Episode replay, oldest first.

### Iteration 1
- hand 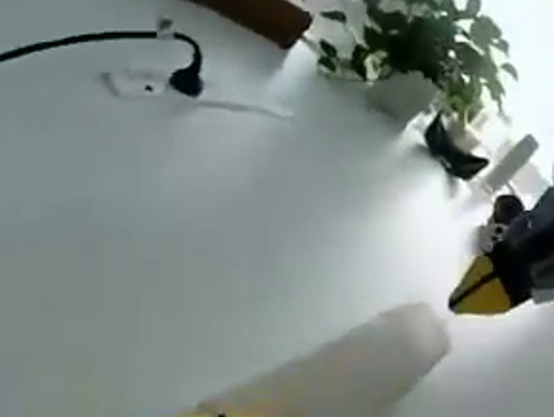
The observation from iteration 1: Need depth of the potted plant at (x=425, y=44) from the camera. approximately 0.800m

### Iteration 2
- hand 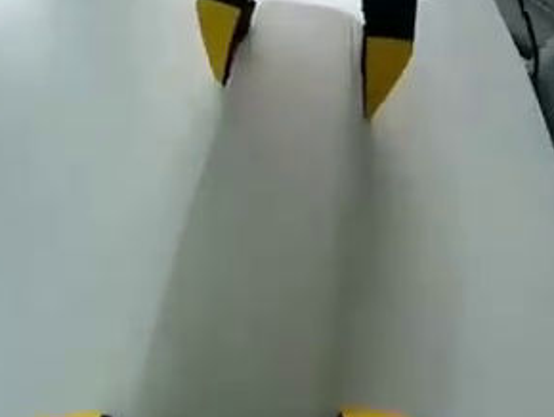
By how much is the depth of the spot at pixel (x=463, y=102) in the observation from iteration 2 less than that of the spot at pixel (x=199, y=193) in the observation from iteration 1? 0.097m
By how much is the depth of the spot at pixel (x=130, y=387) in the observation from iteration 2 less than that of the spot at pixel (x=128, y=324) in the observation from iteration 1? 0.077m
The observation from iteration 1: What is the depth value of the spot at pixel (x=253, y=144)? approximately 0.412m
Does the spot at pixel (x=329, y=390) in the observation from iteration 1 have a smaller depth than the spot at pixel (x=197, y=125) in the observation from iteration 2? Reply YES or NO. NO
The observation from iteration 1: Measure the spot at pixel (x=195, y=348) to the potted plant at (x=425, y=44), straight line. approximately 0.824m
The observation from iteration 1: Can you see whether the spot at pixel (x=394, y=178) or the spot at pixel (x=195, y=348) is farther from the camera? the spot at pixel (x=394, y=178)
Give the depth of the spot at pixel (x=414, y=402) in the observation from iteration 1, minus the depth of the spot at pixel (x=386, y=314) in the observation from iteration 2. 0.132m
